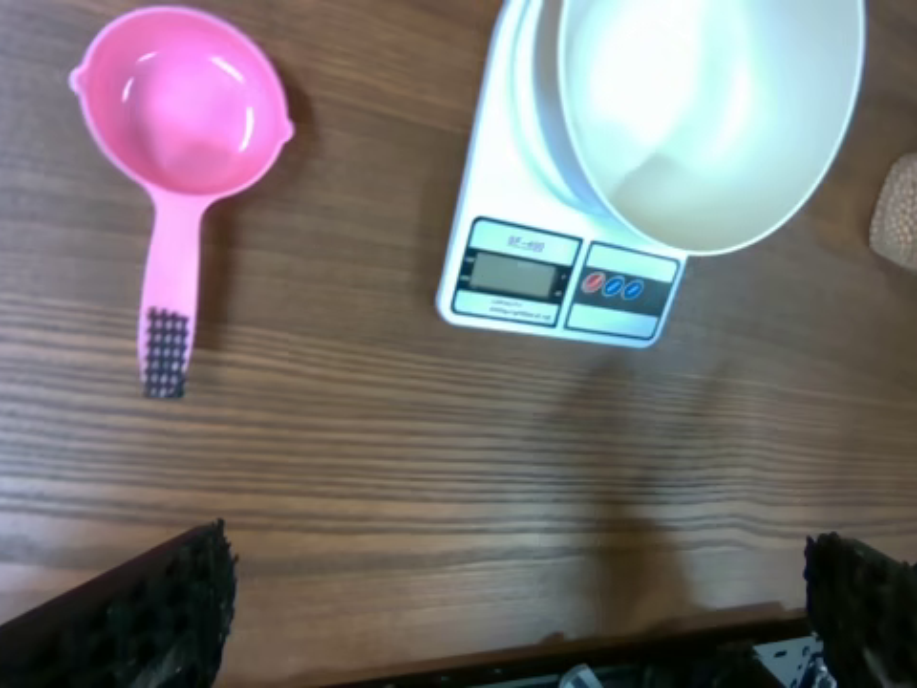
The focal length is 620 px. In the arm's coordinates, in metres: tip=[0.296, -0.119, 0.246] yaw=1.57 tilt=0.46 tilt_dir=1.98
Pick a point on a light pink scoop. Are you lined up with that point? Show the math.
Light pink scoop: pixel (176, 125)
Spot straight below the gripper: (329, 283)
Error right in the image ≈ -0.060 m
Error up in the image ≈ 0.077 m
Image right, in the arm's axes = (cos(yaw), sin(yaw)) = (cos(1.57), sin(1.57)) = (0.001, 1.000)
Image up, in the arm's axes = (-sin(yaw), cos(yaw)) = (-1.000, 0.001)
Move = error right × image right + error up × image up = -0.060 × (0.001, 1.000) + 0.077 × (-1.000, 0.001) = (-0.077, -0.060) m
Goal = tip + move = (0.296, -0.119) + (-0.077, -0.060) = (0.219, -0.179) m
Length of the move = √((-0.077)² + (-0.060)²) = 0.098 m
Lined up (within 0.02 m)? 0.098 ≥ 0.02, so no
